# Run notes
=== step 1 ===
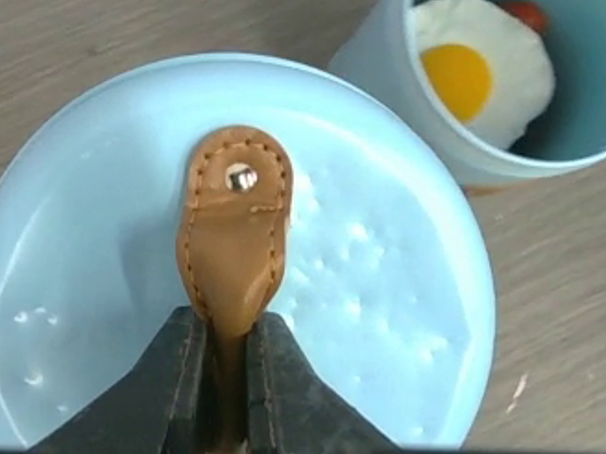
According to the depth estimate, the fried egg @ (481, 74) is 359 millimeters from the camera.
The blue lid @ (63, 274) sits 143 millimeters from the camera.
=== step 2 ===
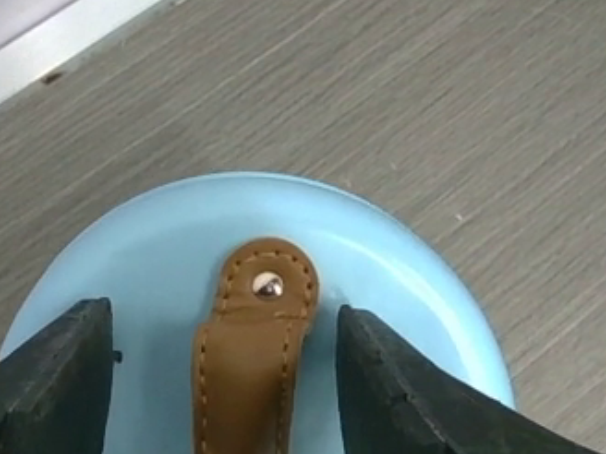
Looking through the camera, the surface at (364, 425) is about 115 millimeters away.
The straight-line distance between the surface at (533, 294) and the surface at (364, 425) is 243 millimeters.
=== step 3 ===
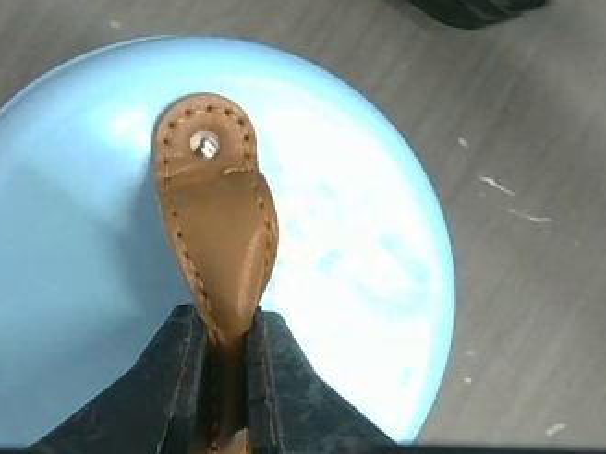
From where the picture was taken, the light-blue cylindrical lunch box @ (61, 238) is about 143 millimeters away.
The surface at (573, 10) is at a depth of 362 millimeters.
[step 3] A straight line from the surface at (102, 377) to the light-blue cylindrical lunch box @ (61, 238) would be 27 millimeters long.
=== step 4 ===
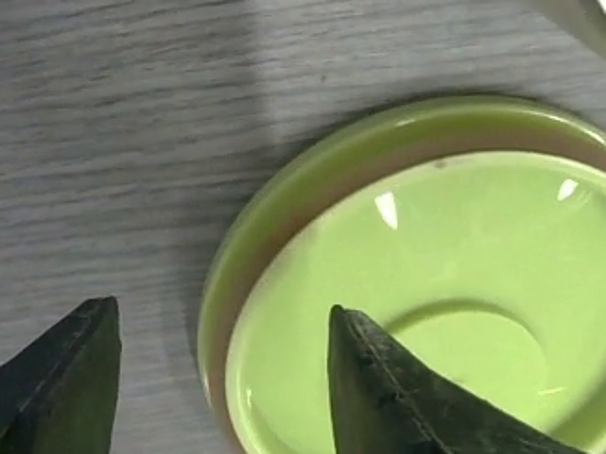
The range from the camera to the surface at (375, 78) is 162 millimeters.
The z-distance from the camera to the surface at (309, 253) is 166 millimeters.
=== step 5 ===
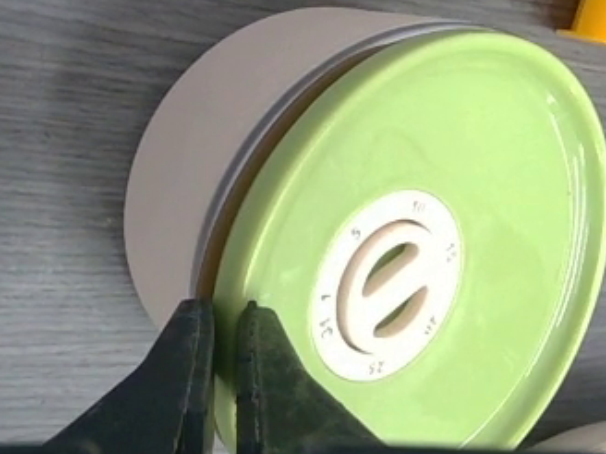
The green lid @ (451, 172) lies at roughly 176 millimeters from the camera.
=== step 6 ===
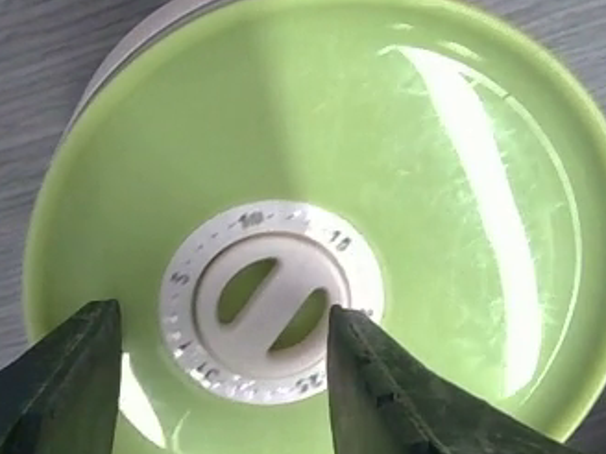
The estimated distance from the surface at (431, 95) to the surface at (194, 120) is 42 millimeters.
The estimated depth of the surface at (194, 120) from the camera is 139 millimeters.
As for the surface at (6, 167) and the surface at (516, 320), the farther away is the surface at (6, 167).
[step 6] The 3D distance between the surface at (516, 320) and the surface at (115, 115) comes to 88 millimeters.
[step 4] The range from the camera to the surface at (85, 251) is 170 millimeters.
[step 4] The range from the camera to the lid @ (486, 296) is 181 millimeters.
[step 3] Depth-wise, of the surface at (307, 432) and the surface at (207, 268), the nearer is the surface at (307, 432).
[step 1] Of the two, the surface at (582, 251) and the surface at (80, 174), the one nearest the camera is the surface at (80, 174).
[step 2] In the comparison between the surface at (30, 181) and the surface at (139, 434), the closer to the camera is the surface at (139, 434).
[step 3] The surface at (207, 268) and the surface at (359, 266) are 37 millimeters apart.
